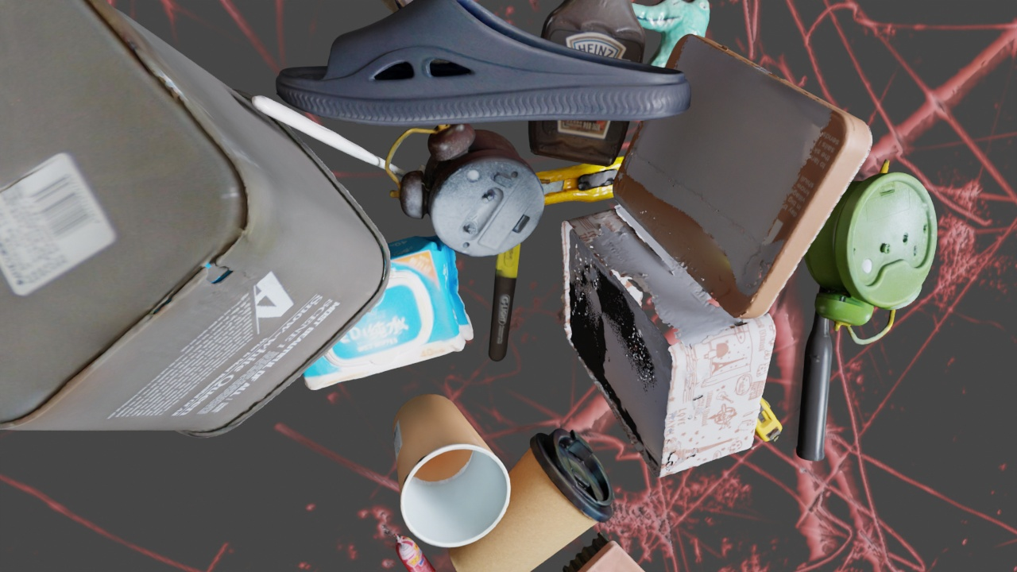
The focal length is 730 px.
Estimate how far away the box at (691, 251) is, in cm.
50.9
